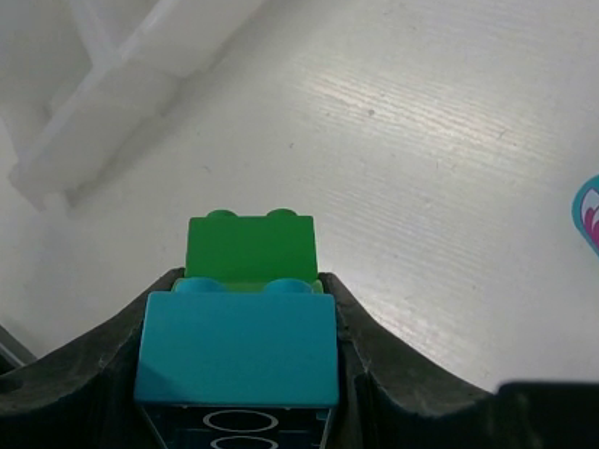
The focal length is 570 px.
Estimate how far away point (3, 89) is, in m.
0.516
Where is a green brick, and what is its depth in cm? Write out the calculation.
Position in the image: (251, 248)
Opposite edges: (187, 251), (314, 248)
Apparent size = √((314 - 187)² + (251 - 248)²) = 127 px
Real size ≈ 3.1 cm
Distance from the camera = focal length · real size / apparent size = 570 · 3.1 / 127 = 13.9 cm
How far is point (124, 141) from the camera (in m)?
0.494
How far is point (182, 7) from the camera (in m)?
0.380
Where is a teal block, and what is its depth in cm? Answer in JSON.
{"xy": [237, 375], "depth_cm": 8.9}
